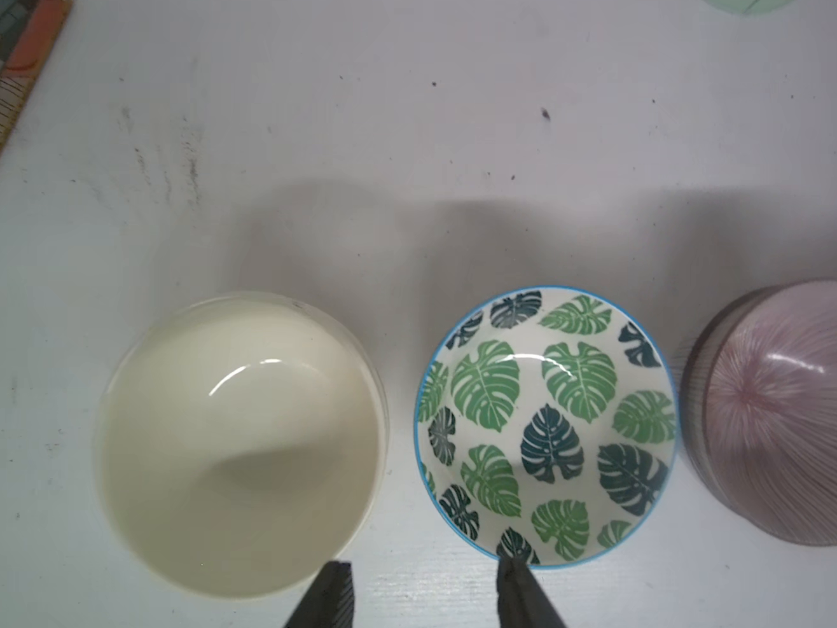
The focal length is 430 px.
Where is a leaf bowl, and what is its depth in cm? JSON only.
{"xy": [546, 423], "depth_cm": 23.9}
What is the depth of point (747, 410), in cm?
23.9
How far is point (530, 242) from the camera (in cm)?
26.2
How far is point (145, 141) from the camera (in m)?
0.25
